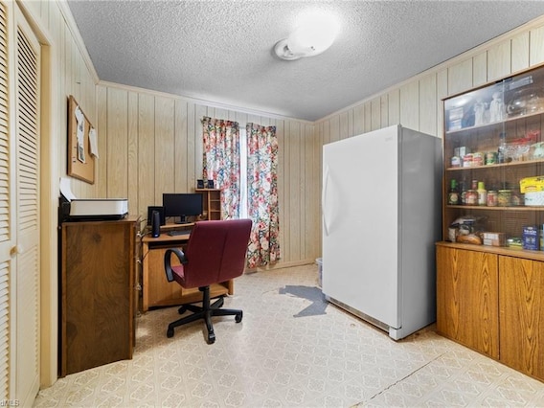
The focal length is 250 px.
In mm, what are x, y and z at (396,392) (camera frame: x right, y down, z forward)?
(720, 1080, 1426)

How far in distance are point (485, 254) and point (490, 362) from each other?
0.72m

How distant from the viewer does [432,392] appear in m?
1.41

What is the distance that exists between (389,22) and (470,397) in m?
2.52

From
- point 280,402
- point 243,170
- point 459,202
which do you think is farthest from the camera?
point 243,170

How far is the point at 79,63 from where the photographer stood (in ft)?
7.36

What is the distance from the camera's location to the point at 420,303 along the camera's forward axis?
6.80ft

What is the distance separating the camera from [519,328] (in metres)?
1.55

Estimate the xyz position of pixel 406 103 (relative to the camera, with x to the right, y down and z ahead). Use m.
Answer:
(1.53, -1.13, 2.80)

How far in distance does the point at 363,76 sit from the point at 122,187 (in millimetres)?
3030

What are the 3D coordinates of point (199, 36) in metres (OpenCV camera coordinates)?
(-0.59, -1.38, 2.14)

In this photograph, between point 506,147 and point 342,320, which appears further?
point 342,320

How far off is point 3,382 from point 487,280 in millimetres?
2694

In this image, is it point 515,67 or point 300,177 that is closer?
point 515,67

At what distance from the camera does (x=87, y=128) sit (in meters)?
2.40

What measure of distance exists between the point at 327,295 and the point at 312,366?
1052mm

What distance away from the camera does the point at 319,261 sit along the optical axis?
3.24 m

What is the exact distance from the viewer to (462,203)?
205 centimetres

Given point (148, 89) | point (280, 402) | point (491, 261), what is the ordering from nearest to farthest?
point (280, 402) → point (491, 261) → point (148, 89)

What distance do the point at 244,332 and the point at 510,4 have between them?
3108 millimetres

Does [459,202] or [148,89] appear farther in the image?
[148,89]

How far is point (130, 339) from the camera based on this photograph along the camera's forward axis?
179cm

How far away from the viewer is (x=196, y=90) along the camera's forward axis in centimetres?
317
